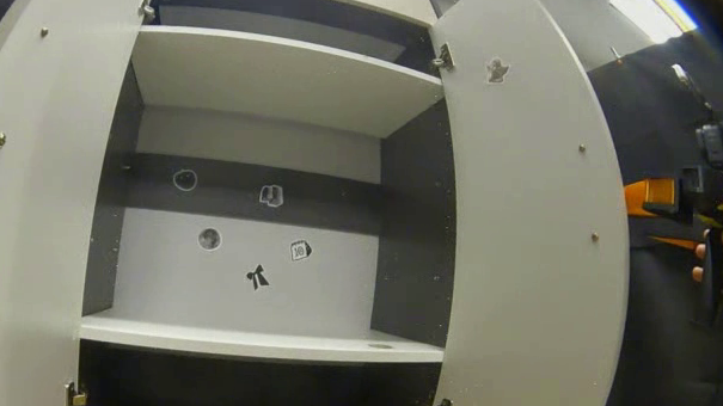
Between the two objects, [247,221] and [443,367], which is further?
[247,221]

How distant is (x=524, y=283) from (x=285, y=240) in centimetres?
42.6

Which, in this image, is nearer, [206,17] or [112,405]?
[112,405]

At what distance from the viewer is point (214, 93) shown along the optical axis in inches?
24.07

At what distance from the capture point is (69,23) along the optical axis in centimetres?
20.1

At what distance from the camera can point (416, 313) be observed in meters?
0.577

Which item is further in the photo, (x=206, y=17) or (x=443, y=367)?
(x=206, y=17)

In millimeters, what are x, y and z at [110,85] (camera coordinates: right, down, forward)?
(-251, -162, 335)

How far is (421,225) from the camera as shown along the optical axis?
2.040 ft

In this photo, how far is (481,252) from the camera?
47.0 centimetres

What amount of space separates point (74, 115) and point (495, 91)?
48.1 cm

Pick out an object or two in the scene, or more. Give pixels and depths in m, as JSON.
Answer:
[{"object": "white cabinet", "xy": [275, 82], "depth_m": 0.595}]

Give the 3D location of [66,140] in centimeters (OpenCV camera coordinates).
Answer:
(-22.2, -7.0, 23.4)

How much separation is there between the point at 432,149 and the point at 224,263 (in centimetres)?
41.6

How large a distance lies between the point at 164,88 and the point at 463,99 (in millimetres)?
481

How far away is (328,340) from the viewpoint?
1.586 ft

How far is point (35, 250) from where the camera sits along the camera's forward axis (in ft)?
0.611

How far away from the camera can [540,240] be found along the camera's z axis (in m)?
0.384
